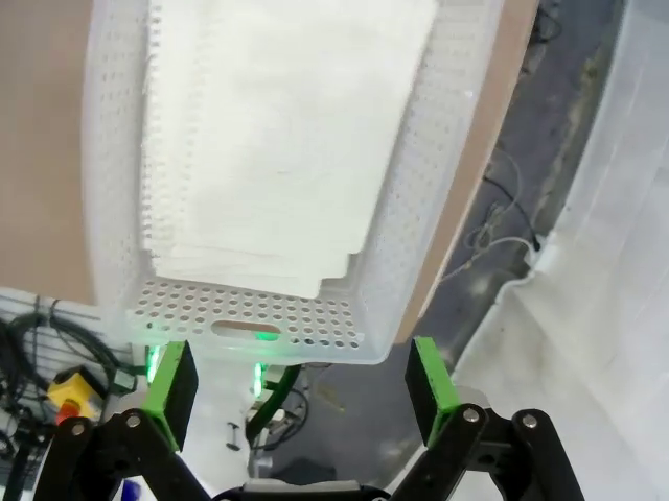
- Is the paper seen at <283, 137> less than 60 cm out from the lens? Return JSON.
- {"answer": true}
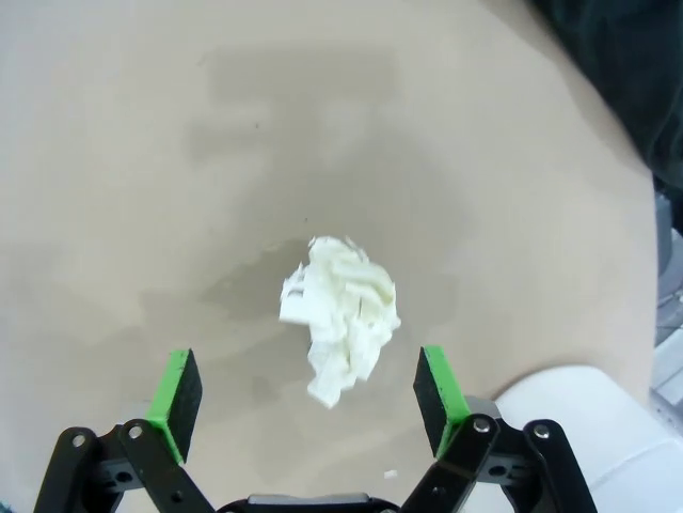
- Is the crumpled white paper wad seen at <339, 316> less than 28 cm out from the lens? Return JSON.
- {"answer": true}
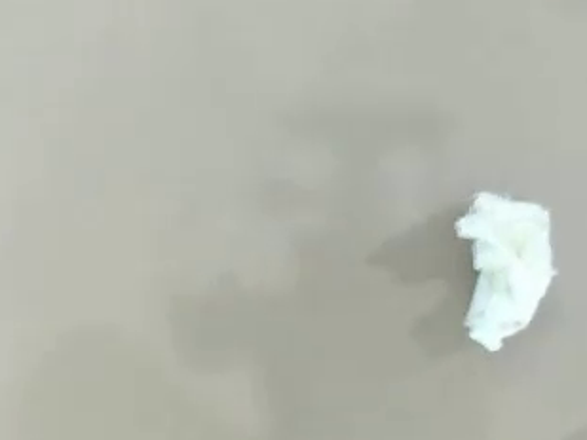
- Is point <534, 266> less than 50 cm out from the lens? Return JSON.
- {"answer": true}
